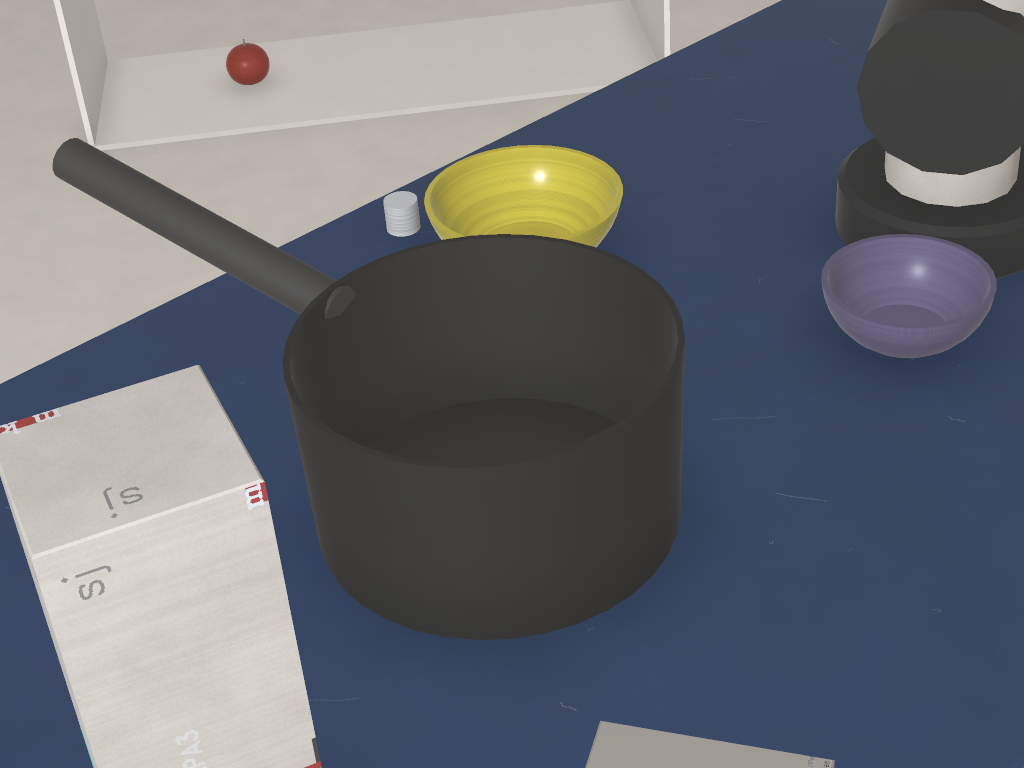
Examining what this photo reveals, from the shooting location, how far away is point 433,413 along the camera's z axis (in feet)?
2.725

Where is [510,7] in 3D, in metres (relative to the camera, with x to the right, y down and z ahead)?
(-0.002, -0.598, 2.704)

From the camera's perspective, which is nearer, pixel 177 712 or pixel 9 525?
pixel 177 712

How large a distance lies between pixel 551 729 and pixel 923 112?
0.379 metres

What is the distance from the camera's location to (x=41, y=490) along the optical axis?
0.495 metres

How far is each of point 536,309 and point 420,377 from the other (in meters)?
0.066

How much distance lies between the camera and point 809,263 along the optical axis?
0.922 metres

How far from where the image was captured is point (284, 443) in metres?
0.826

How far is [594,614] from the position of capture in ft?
2.348

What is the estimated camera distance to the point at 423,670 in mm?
698

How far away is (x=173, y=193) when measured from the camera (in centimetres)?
80.2

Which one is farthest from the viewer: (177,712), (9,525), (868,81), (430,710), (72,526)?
(868,81)

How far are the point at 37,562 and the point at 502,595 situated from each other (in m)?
0.257

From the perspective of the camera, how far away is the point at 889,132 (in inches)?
34.01

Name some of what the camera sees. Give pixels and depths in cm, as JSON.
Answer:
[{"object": "cap", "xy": [401, 213], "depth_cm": 96.4}, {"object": "bowl", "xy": [908, 293], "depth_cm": 87.9}]

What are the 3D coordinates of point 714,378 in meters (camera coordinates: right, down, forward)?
(0.101, -0.003, 0.845)

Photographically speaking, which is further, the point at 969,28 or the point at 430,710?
the point at 969,28
